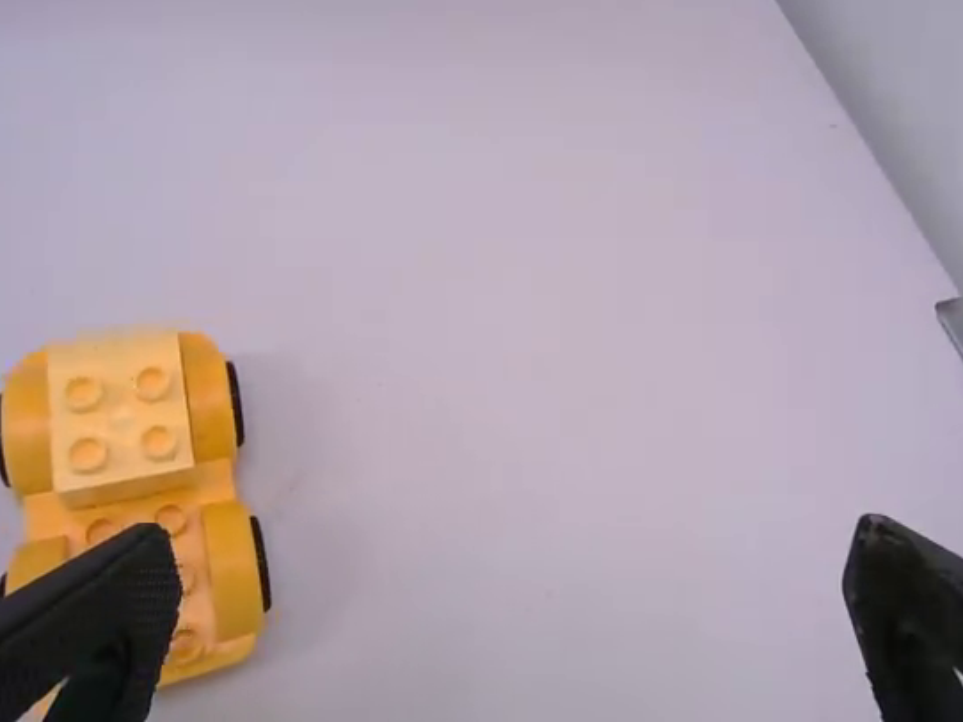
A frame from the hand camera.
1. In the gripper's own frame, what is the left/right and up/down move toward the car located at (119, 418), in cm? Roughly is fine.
It's 10 cm left and 3 cm down in the gripper's frame.
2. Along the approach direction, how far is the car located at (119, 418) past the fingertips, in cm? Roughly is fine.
8 cm along the approach axis.
